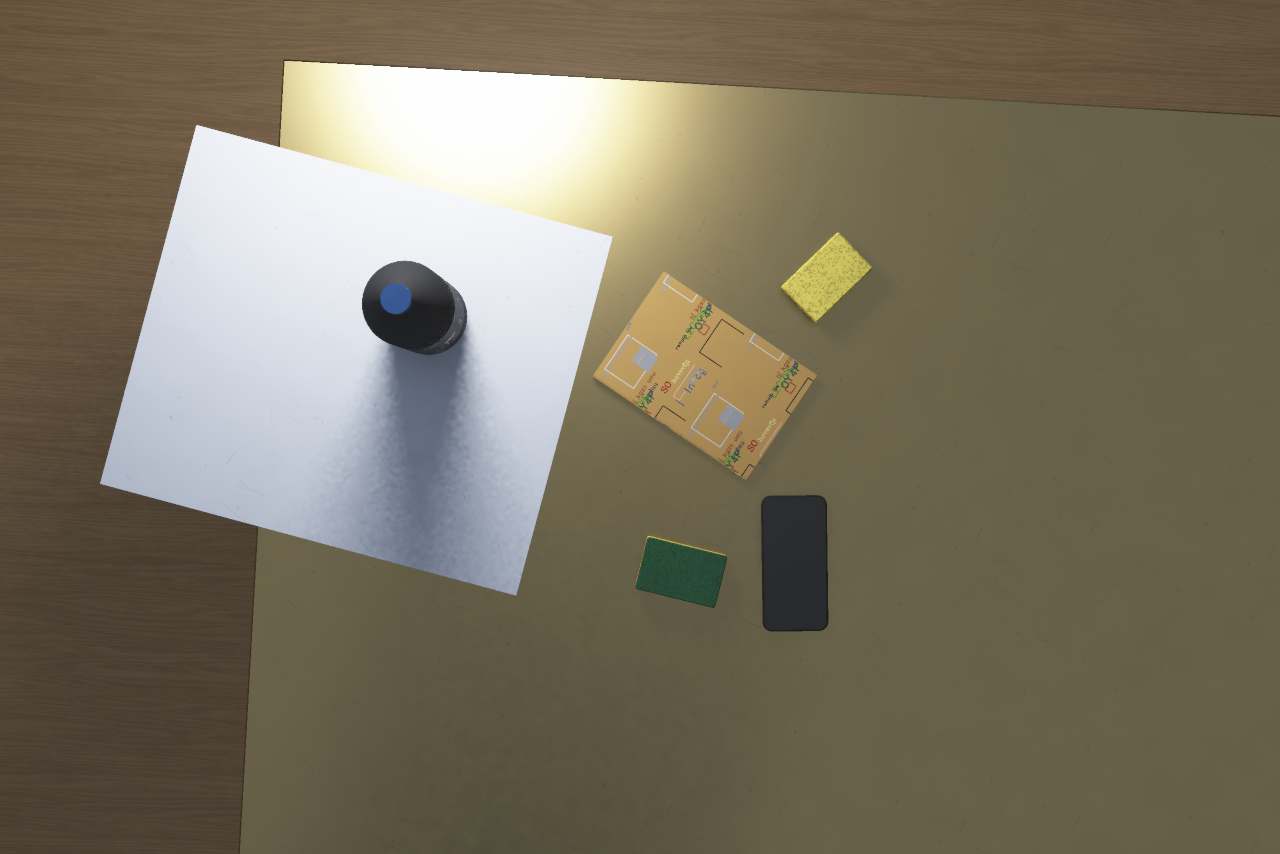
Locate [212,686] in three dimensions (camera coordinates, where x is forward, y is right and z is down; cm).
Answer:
(318.8, -67.4, 40.9)

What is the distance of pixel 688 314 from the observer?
2.286 metres

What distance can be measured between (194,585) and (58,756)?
34.4cm

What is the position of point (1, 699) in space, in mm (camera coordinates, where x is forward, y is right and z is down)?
(3188, -1007, 430)

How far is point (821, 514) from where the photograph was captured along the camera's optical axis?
228.9cm

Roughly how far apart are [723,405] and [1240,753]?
70.8 cm

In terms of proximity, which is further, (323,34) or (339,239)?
(323,34)

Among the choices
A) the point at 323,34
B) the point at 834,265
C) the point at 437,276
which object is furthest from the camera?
the point at 323,34

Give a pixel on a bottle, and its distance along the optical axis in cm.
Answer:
[414, 308], 201.5 cm

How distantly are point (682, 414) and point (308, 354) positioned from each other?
16.94 inches

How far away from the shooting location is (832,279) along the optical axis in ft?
7.438

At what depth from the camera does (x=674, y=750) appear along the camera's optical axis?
7.536 feet

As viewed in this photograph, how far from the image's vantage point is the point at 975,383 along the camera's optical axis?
2.298 m

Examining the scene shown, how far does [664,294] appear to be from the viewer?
90.01 inches

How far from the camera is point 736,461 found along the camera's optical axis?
2286 mm

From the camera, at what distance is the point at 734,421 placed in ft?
7.500

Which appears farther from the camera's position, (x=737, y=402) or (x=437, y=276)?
(x=737, y=402)

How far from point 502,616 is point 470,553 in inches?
3.16
